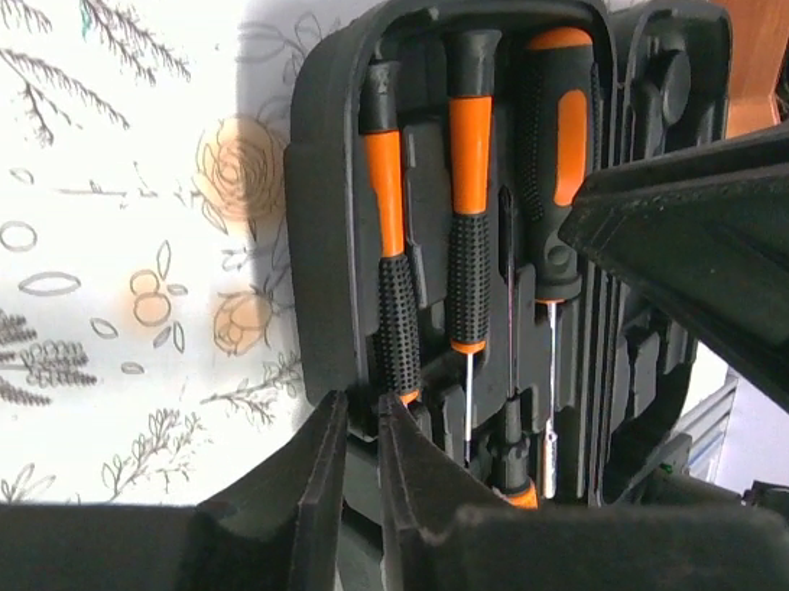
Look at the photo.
**Question:** Horizontal direction for moving the black case at pixel [624, 356] to the slim screwdriver at pixel [471, 51]? (left/right)
**Answer:** left

**Question:** Judging by depth from the camera, is the slim screwdriver at pixel [471, 51] closer or farther than the black case at pixel [624, 356]?
**Answer:** closer

**Question:** in the photo, does the slim screwdriver at pixel [471, 51] have to go down or up to get to the black case at pixel [624, 356]?
**Answer:** down

